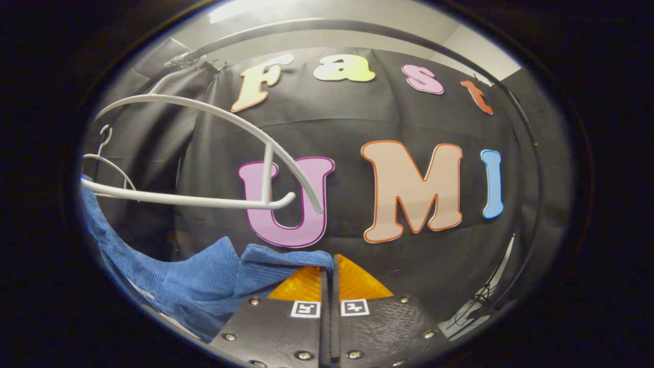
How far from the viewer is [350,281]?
9.3 centimetres

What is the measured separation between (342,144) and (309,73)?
0.400 metres

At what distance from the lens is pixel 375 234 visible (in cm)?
42.3

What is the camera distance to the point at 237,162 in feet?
1.594

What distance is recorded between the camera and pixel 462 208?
1.355 ft

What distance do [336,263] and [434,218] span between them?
441 millimetres

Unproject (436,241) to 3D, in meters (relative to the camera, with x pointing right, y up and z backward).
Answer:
(0.343, -0.192, -0.408)

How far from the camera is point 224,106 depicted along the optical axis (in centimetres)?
49.0

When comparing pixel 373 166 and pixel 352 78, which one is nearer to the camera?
pixel 373 166

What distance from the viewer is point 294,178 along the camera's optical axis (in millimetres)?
458

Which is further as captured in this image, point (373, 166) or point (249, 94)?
point (249, 94)

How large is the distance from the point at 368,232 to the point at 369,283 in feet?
1.157

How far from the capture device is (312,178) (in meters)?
0.430

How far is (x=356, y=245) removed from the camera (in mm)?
422

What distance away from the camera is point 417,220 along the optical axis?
42.0 cm

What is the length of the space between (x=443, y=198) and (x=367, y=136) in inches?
12.59

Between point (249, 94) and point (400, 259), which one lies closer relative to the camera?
point (400, 259)

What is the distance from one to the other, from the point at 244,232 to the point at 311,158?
1.090 feet

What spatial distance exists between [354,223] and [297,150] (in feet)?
0.919

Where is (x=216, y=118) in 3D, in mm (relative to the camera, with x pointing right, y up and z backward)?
(-431, 307, -467)

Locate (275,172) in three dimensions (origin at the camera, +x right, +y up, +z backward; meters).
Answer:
(-0.156, 0.052, -0.463)
